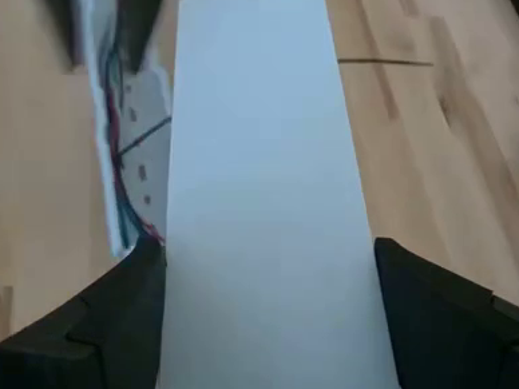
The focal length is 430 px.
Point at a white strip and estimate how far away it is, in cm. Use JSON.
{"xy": [278, 353], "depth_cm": 9.5}
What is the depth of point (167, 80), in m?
0.36
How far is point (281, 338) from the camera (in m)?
0.10
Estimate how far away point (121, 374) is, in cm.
6.7
